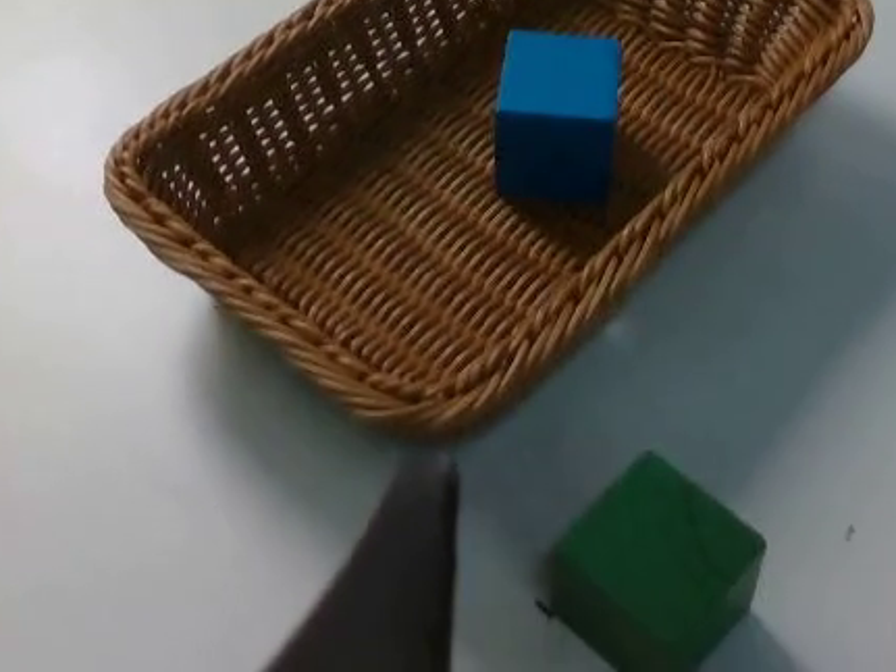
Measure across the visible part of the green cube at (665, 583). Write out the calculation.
Physical size ≈ 6.6 cm
Edge pixels: (580, 514), (727, 634)
Size in pixels = sqrt((727 - 580)^2 + (634 - 514)^2) = 190 px
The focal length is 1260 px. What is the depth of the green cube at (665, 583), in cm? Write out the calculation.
Depth = focal length * physical size / size in pixels = 1260 * 6.6 / 190 = 43.8 cm
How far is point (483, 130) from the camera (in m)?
0.585
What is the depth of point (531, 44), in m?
0.542
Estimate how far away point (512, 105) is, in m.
0.517
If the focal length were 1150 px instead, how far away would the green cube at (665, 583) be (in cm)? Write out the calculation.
Depth = focal length * physical size / size in pixels = 1150 * 6.6 / 190 = 39.9 cm
